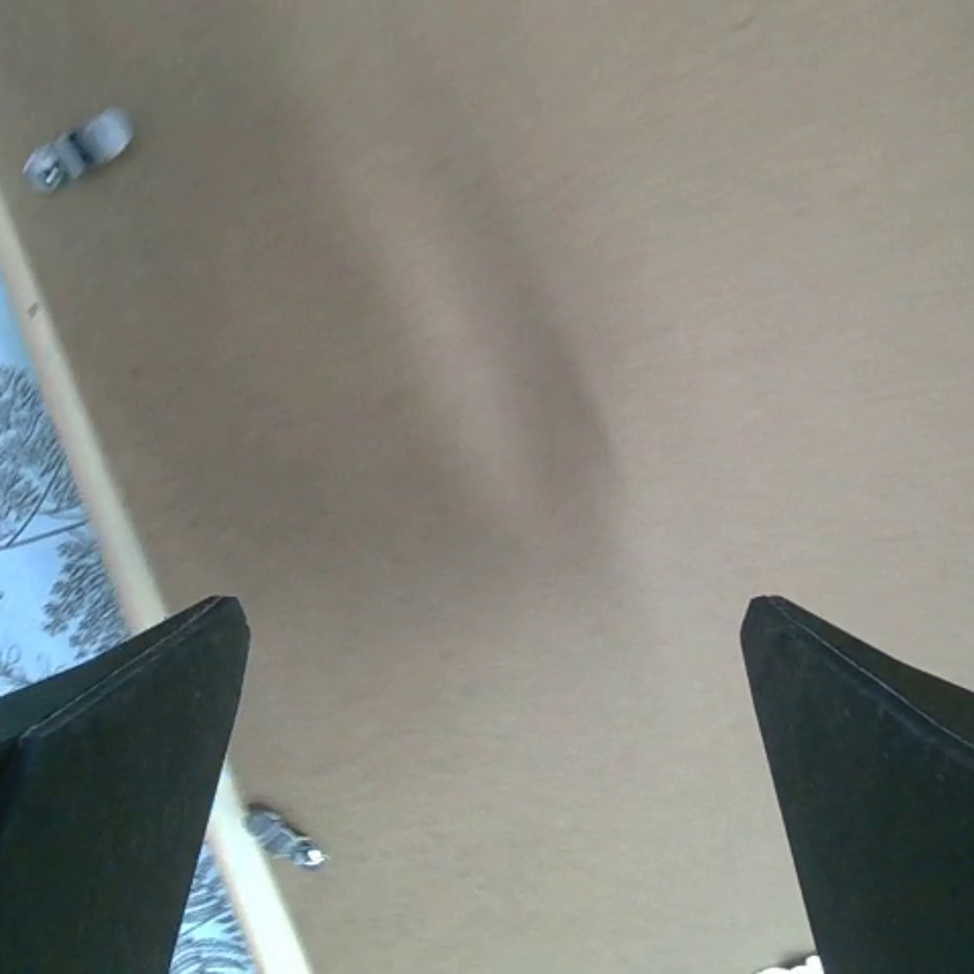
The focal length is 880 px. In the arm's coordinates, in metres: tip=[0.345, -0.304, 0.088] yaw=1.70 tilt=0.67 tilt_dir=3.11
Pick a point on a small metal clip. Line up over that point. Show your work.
Small metal clip: at (98, 141)
Going straight down, the gripper lands at: (471, 525)
Gap right in the image ≈ -0.076 m
Gap up in the image ≈ 0.082 m
Image right, in the arm's axes = (cos(yaw), sin(yaw)) = (cos(1.70), sin(1.70)) = (-0.129, 0.992)
Image up, in the arm's axes = (-sin(yaw), cos(yaw)) = (-0.992, -0.129)
Move = gap right * image right + gap up * image up = -0.076 * (-0.129, 0.992) + 0.082 * (-0.992, -0.129) = (-0.072, -0.086) m
Target = tip + move = (0.345, -0.304) + (-0.072, -0.086) = (0.273, -0.390) m
Length of the move = sqrt((-0.072)^2 + (-0.086)^2) = 0.112 m
Lined up to begin with (within 0.02 m)? 0.112 >= 0.02, so no
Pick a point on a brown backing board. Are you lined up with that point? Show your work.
Brown backing board: at (593, 315)
Going straight down, the gripper lands at: (471, 525)
Gap right in the image ≈ 0.028 m
Gap up in the image ≈ 0.048 m
Image right, in the arm's axes = (cos(yaw), sin(yaw)) = (cos(1.70), sin(1.70)) = (-0.129, 0.992)
Image up, in the arm's axes = (-sin(yaw), cos(yaw)) = (-0.992, -0.129)
Move = gap right * image right + gap up * image up = 0.028 * (-0.129, 0.992) + 0.048 * (-0.992, -0.129) = (-0.051, 0.022) m
Target = tip + move = (0.345, -0.304) + (-0.051, 0.022) = (0.294, -0.282) m
Length of the move = sqrt((-0.051)^2 + 0.022^2) = 0.056 m
Lined up (within 0.02 m)? 0.056 >= 0.02, so no
